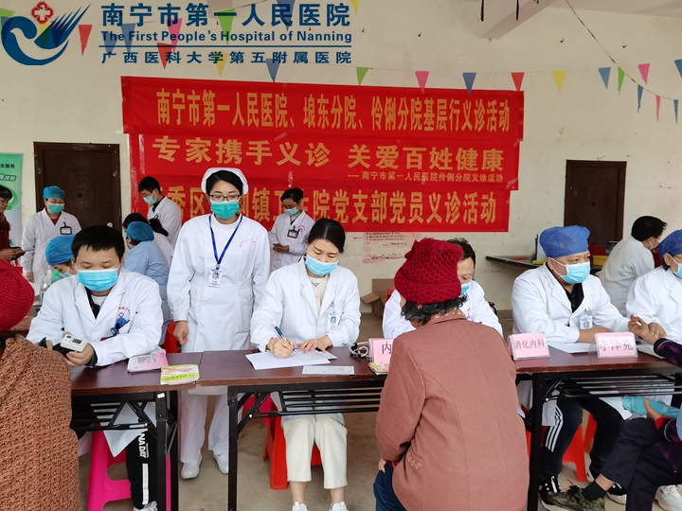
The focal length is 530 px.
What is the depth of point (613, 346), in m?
2.382
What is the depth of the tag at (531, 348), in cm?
232.7
